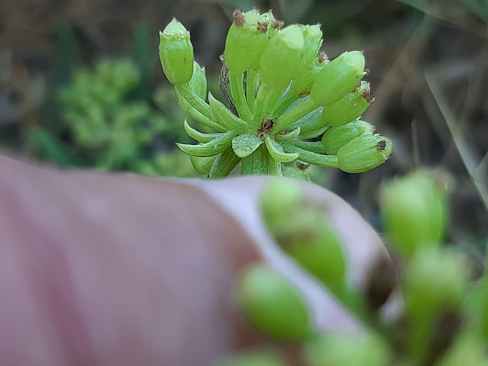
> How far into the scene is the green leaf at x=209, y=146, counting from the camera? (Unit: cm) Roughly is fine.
Roughly 7 centimetres
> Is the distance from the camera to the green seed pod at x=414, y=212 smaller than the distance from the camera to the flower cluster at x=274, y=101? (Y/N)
Y
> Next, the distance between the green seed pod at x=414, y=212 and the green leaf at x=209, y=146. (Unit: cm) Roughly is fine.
Roughly 3 centimetres
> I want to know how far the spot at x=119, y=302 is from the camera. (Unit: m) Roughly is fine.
Roughly 0.05 metres
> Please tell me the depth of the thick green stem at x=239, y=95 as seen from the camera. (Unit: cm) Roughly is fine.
Roughly 7 centimetres
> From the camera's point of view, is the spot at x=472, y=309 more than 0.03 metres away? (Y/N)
Y
